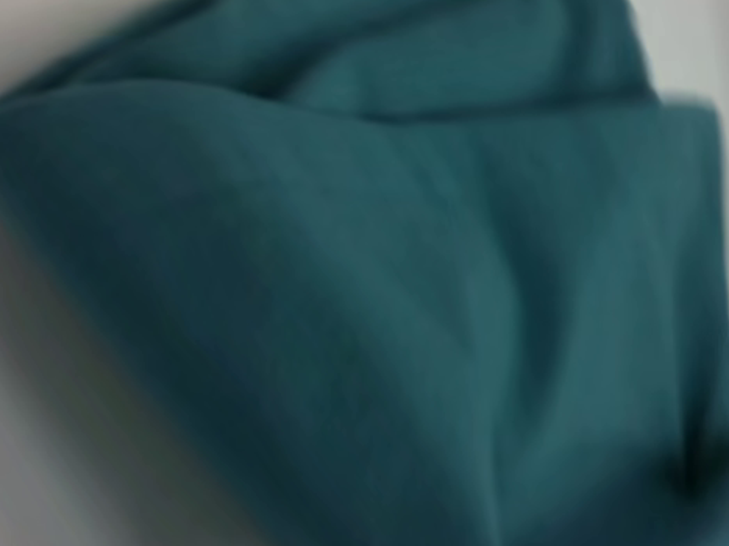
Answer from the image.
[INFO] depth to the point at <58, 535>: 16.2 centimeters
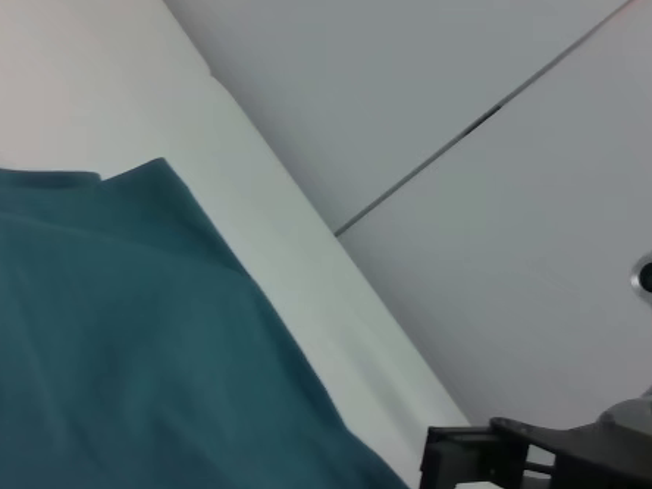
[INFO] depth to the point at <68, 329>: 34.0 centimeters
